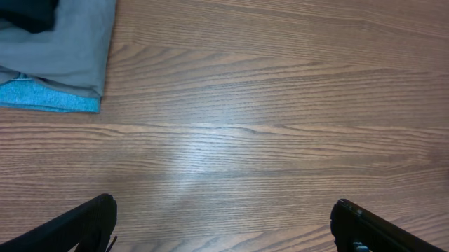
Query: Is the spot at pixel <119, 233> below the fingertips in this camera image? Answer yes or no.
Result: Yes.
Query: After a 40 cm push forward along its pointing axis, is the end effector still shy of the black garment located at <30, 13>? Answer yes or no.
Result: No.
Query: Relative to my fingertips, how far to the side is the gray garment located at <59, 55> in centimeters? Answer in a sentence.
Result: I'd say 18.8 cm to the left.
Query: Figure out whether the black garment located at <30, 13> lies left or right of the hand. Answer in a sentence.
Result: I'm going with left.
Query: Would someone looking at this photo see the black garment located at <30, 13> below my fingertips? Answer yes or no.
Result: No.
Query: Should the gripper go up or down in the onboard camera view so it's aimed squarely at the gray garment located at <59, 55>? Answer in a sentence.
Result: Move up in the image.
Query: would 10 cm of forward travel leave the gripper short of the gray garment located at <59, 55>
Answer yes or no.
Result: Yes.
